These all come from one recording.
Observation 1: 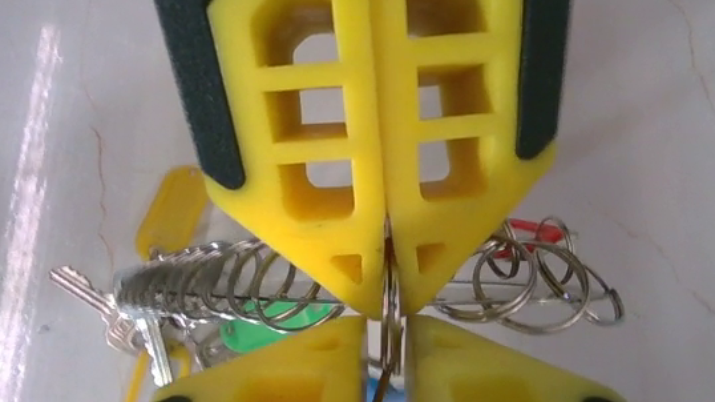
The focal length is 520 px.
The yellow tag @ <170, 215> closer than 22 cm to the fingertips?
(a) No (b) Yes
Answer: b
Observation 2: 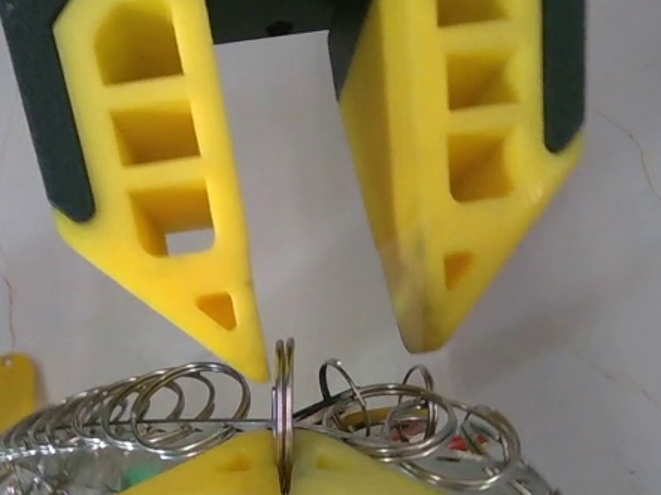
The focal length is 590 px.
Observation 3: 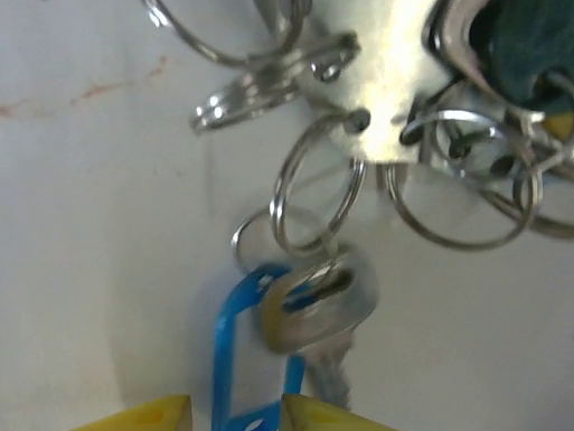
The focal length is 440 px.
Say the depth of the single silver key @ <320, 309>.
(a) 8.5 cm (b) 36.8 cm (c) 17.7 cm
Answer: a
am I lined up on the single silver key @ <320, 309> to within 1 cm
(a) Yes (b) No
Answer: b
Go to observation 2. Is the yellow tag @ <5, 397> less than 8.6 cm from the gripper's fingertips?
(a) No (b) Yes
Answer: a
